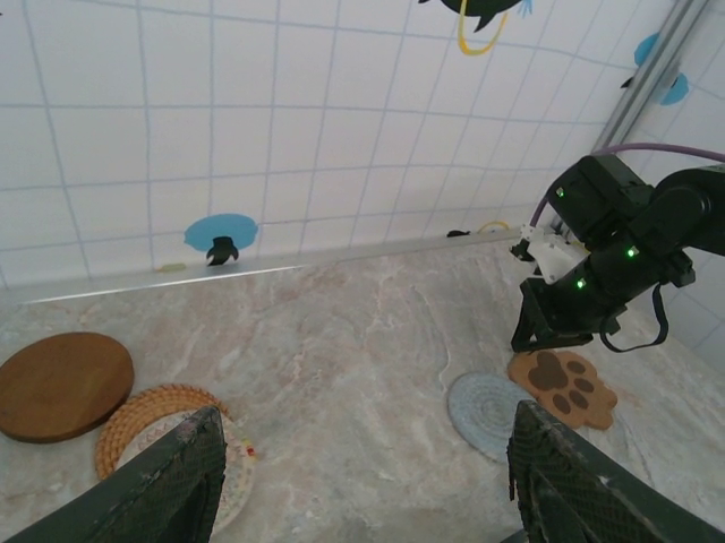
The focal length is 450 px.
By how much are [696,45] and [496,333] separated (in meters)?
0.519

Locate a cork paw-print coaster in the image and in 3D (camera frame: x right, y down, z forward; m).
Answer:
[563, 381], at (0.235, 0.126, 0.513)

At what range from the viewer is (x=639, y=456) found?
1.515ft

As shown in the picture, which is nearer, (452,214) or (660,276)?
(660,276)

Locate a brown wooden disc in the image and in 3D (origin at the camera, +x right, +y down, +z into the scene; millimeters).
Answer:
(62, 384), at (-260, 96, 383)

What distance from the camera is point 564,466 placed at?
0.070 m

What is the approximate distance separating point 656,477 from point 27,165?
2.264 feet

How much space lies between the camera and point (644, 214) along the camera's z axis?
1.136 ft

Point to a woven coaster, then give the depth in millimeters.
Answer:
(153, 404), 391 millimeters

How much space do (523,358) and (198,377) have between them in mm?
367

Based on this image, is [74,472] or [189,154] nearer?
[74,472]

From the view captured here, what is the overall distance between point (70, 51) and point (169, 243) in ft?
0.735

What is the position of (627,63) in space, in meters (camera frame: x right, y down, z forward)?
(0.405, -0.320, 0.669)

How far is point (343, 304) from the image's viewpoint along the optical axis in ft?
1.793

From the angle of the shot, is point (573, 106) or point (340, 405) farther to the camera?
point (573, 106)

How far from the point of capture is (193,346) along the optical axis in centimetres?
45.5

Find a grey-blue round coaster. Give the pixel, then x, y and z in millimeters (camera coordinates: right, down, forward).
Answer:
[489,398], at (137, 133, 472)

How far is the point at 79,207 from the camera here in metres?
0.463

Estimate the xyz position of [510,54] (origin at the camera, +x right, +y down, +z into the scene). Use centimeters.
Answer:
(19.3, -28.3, 56.9)

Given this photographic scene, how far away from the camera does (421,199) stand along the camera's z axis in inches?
26.46

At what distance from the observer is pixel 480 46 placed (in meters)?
0.543
